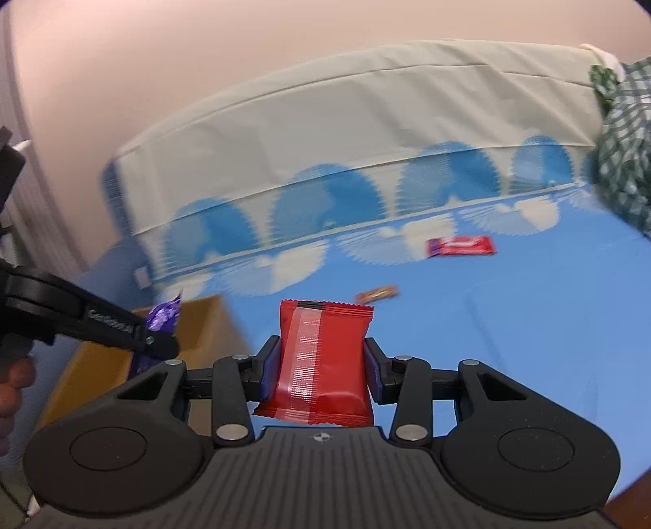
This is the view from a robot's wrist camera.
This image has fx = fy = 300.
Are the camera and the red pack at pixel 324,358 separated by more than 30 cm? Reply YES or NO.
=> NO
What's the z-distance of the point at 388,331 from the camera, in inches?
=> Somewhere near 18.0 in.
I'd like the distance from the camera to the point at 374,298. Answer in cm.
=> 52.2 cm, roughly.
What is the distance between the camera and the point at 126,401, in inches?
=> Somewhere near 2.4 in.
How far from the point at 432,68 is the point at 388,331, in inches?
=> It comes to 23.3 in.
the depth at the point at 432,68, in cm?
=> Maybe 56.0 cm.
